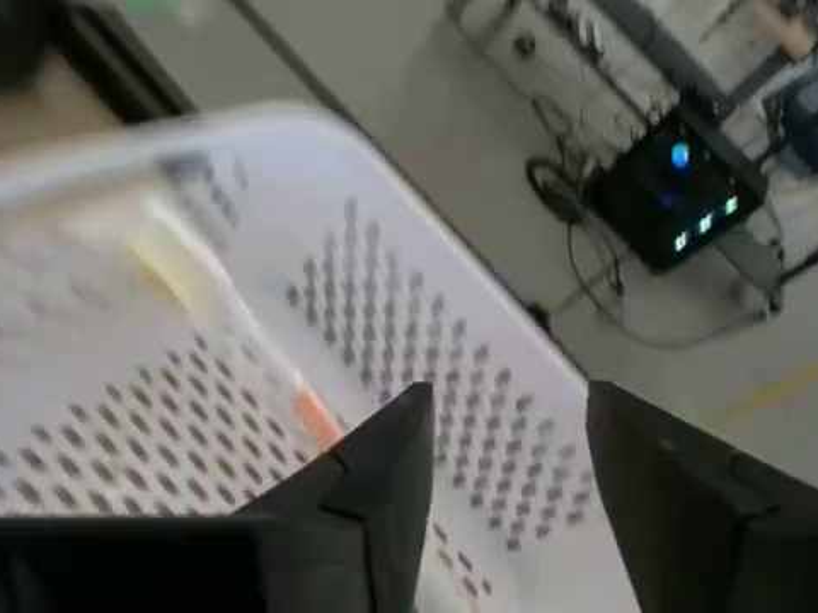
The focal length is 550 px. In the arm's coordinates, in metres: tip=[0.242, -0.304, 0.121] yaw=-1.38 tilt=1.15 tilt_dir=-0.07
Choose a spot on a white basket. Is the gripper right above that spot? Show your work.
White basket: at (103, 407)
Where the gripper would land: (313, 558)
Gap right in the picture ≈ -0.077 m
Gap up in the picture ≈ 0.033 m
Picture right, in the arm's axes = (cos(yaw), sin(yaw)) = (cos(-1.38), sin(-1.38)) = (0.190, -0.982)
Picture up, in the arm's axes = (-sin(yaw), cos(yaw)) = (0.982, 0.190)
Move = gap right × picture right + gap up × picture up = -0.077 × (0.190, -0.982) + 0.033 × (0.982, 0.190) = (0.018, 0.082) m
Goal = tip + move = (0.242, -0.304) + (0.018, 0.082) = (0.260, -0.222) m
Length of the move = √(0.018² + 0.082²) = 0.084 m
Lined up (within 0.02 m)? 0.084 ≥ 0.02, so no
